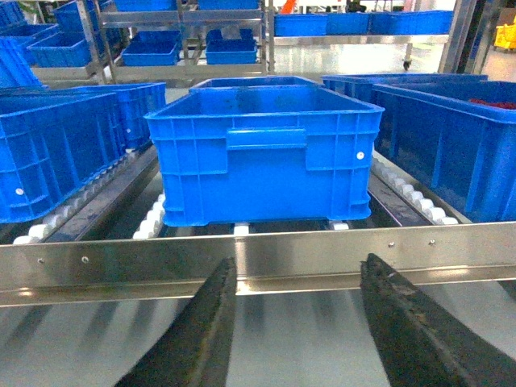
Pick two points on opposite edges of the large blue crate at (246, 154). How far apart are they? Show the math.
Physical size ~ 29.0 cm
Endpoints: (159, 158), (371, 150)
Size in pixels = sqrt((371 - 159)**2 + (158 - 150)**2) = 212 px
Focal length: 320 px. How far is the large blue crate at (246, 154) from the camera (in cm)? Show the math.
Depth = focal length * physical size / size in pixels = 320 * 29.0 / 212 = 43.8 cm
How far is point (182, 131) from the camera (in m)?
0.41
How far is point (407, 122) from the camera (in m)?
0.67
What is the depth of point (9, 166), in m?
0.47
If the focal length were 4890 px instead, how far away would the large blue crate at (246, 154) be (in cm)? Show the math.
Depth = focal length * physical size / size in pixels = 4890 * 29.0 / 212 = 668.9 cm
